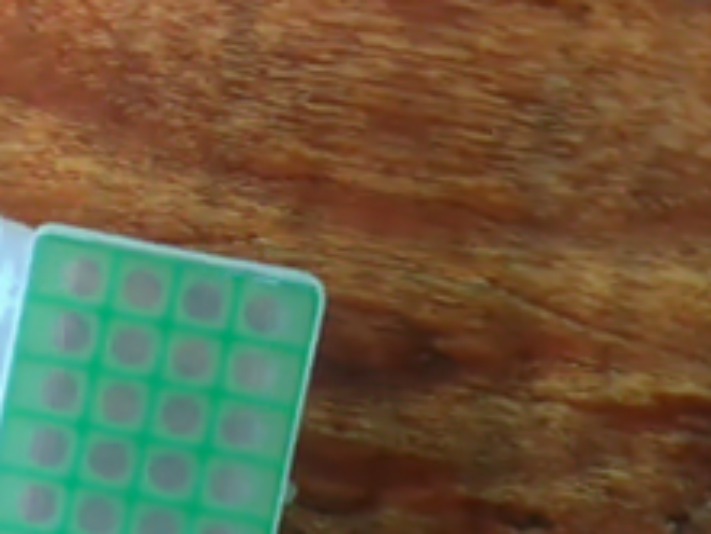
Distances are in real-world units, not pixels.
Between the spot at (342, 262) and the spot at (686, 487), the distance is 15.4 cm.
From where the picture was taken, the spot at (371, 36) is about 55.7 cm away.
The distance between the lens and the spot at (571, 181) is 56.7 cm.
